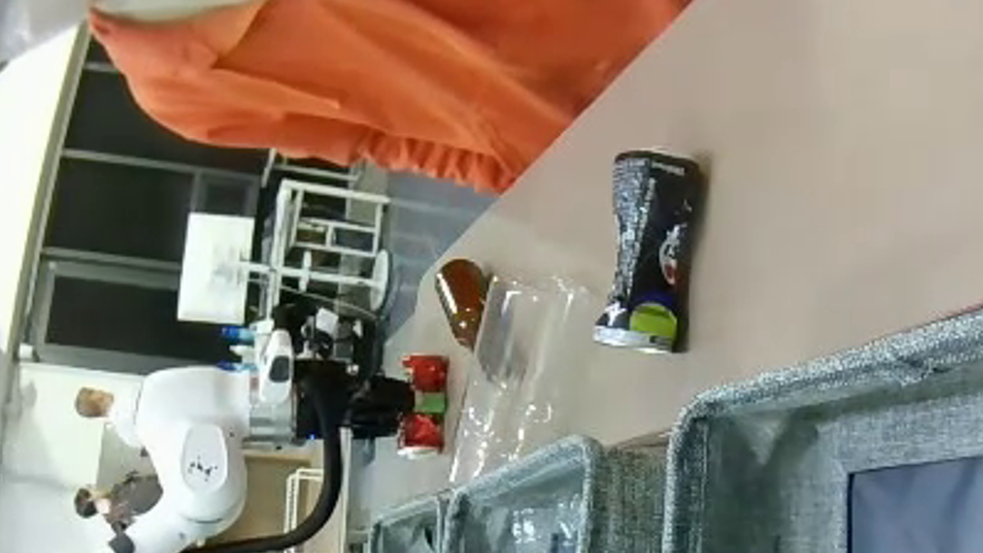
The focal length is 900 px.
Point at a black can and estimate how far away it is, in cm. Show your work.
Location: (660, 186)
Edges: (637, 350), (661, 151)
Apparent span = sqrt((661 - 637)^2 + (350 - 151)^2) = 200 px
Physical span: about 12.7 cm
Distance = focal length * physical span / apparent span = 900 * 12.7 / 200 = 57.1 cm
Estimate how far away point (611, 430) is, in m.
0.654
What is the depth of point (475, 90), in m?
0.892
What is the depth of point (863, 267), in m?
0.408
